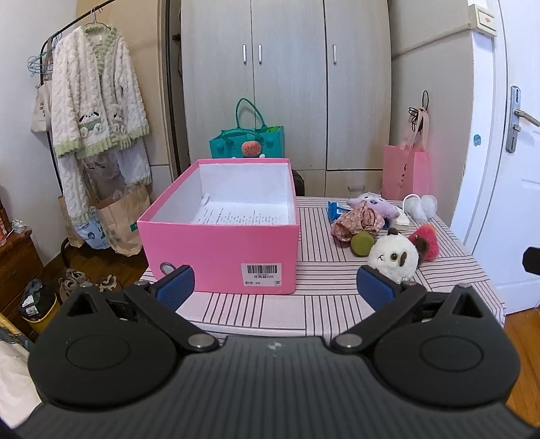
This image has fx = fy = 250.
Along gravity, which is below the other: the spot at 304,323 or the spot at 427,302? The spot at 304,323 is lower.
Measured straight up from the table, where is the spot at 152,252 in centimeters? It's 6.8 centimeters up.
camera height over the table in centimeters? It's 25.1 centimeters up.
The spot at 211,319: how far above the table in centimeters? It's 0.0 centimeters up.
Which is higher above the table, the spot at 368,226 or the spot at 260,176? It's the spot at 260,176.
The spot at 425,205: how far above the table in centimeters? Its height is 3.9 centimeters.
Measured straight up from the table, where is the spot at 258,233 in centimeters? Its height is 10.2 centimeters.
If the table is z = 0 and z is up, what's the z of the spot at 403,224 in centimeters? Its height is 1.6 centimeters.
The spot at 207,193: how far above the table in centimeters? Its height is 3.4 centimeters.
